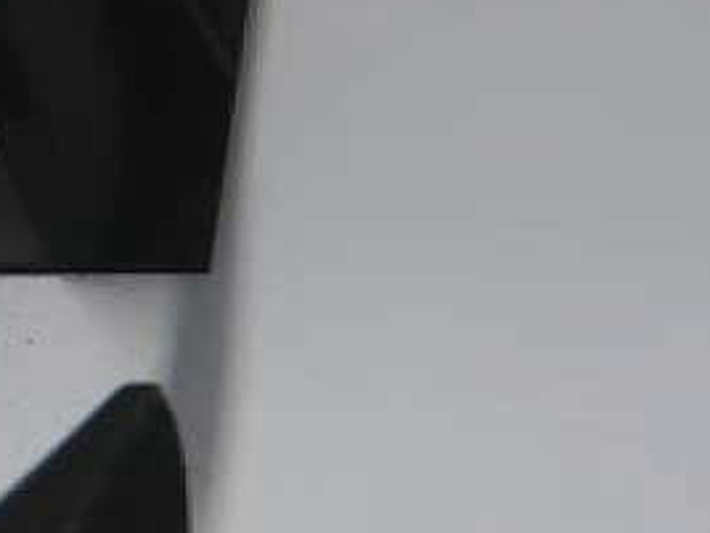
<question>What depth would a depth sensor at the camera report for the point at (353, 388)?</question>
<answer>roughly 0.380 m</answer>
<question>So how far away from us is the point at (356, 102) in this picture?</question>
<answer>roughly 0.440 m</answer>
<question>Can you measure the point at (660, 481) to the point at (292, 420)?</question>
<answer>roughly 0.105 m</answer>
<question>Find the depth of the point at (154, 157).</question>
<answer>roughly 0.425 m</answer>
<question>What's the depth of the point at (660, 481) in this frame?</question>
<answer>roughly 0.356 m</answer>
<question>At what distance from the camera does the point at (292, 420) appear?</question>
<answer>roughly 0.376 m</answer>
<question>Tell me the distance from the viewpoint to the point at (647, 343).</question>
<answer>roughly 0.380 m</answer>
